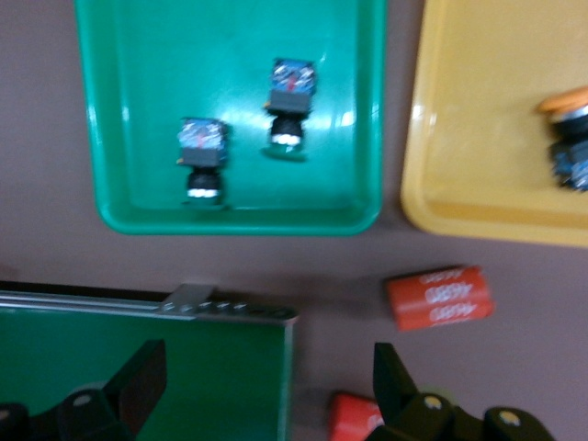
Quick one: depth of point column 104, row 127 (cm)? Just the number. 31.2
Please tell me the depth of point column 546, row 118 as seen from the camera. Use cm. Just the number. 30.1
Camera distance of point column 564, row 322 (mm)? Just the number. 332
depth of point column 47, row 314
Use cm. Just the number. 28.9
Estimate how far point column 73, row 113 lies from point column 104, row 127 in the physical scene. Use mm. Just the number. 47
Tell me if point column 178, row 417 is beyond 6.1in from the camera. yes
